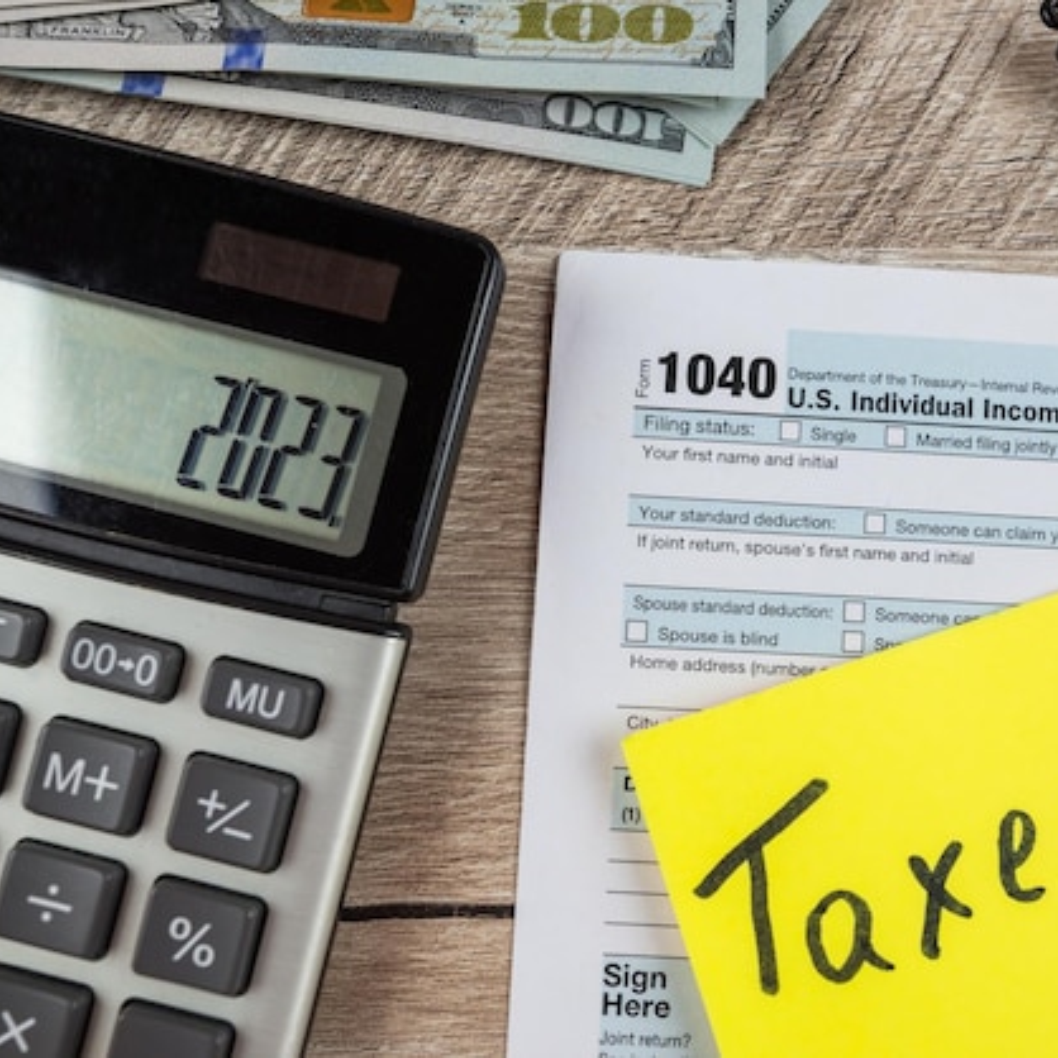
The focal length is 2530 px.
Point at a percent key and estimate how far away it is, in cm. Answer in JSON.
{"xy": [201, 937], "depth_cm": 34.3}
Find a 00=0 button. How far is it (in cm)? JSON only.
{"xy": [122, 661], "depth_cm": 34.9}
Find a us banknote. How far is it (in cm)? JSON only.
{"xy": [446, 117], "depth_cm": 38.6}
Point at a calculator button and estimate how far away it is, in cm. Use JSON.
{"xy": [59, 899], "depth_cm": 34.4}
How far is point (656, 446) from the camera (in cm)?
38.4
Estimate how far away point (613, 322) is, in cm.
38.5
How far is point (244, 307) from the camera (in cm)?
35.4
